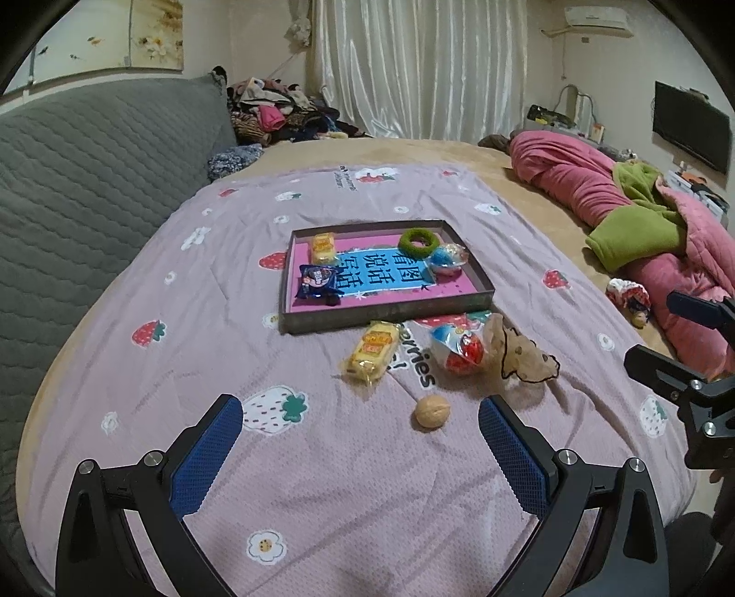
1. How far away does the point at (x=496, y=136) sit from the point where this was shot?
around 55.1 inches
2. Which sits in front relative to the camera, the point at (x=560, y=443) or the tray @ (x=391, y=312)?
the point at (x=560, y=443)
3. how far between the yellow snack @ (x=372, y=352) and the tray @ (x=391, y=312)
around 3.2 inches
4. Find the distance between the yellow snack @ (x=372, y=352) and the camera.
around 12.4 inches
5. Give me the depth of the point at (x=195, y=306).
around 15.7 inches
